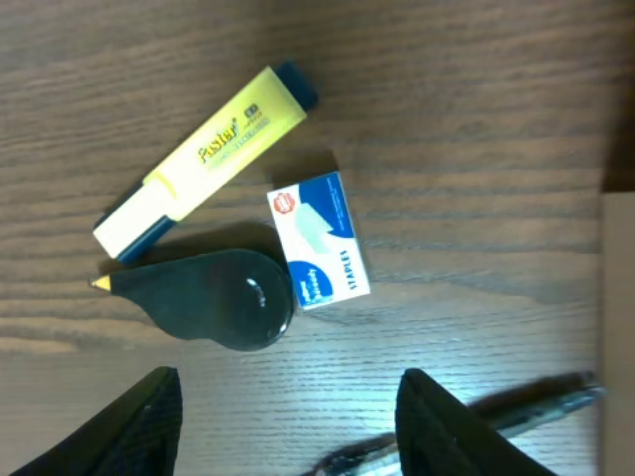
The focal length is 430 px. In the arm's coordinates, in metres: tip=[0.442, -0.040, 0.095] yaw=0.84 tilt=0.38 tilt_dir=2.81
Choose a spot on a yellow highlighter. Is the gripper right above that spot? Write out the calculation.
Yellow highlighter: at (265, 110)
Going straight down, the gripper lands at: (315, 297)
Gap right in the picture: about -0.022 m
Gap up in the picture: about 0.077 m
Picture right, in the arm's axes = (cos(yaw), sin(yaw)) = (cos(0.84), sin(0.84)) = (0.667, 0.745)
Picture up, in the arm's axes = (-sin(yaw), cos(yaw)) = (-0.745, 0.667)
Move = gap right * picture right + gap up * picture up = -0.022 * (0.667, 0.745) + 0.077 * (-0.745, 0.667) = (-0.072, 0.035) m
Goal = tip + move = (0.442, -0.040) + (-0.072, 0.035) = (0.370, -0.005) m
Distance to move = sqrt((-0.072)^2 + 0.035^2) = 0.080 m
Lined up (within 0.02 m)? 0.080 >= 0.02, so no
